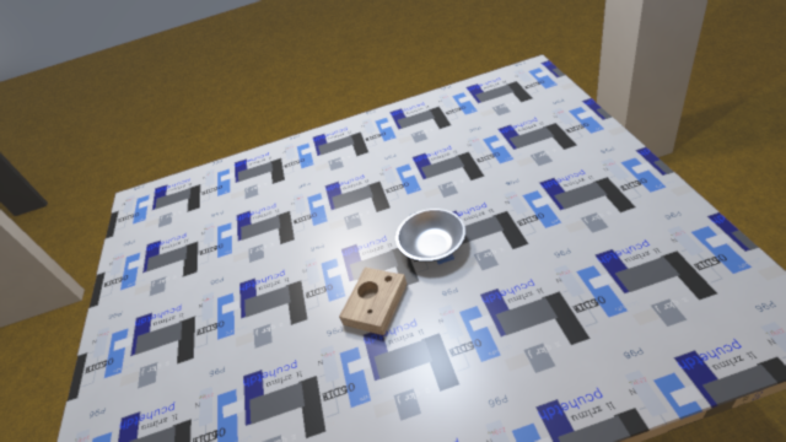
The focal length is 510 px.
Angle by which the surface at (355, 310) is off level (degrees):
0°
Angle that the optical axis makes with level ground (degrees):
44°
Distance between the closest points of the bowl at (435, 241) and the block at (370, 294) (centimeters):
3 cm
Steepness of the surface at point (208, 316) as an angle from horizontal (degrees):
0°
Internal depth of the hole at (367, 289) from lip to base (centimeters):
2 cm
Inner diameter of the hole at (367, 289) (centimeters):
3 cm
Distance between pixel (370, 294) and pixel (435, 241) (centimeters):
15 cm
